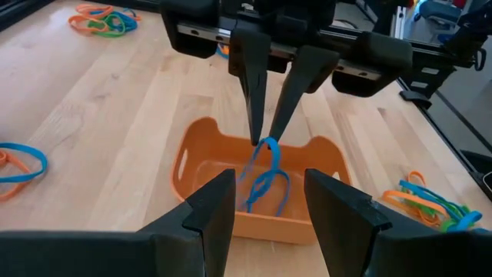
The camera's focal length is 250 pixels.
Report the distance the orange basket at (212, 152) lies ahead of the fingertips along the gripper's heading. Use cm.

Moving straight along its axis, the tool tip reaches the level of the orange basket after 15.7 centimetres.

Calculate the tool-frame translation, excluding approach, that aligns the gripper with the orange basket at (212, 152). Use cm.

To center the orange basket at (212, 152) on the tool axis, the gripper moves 5.0 centimetres left and 5.1 centimetres down.

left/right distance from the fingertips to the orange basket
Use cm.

The side-to-side move that centers the gripper on the orange basket is 5.0 centimetres left.

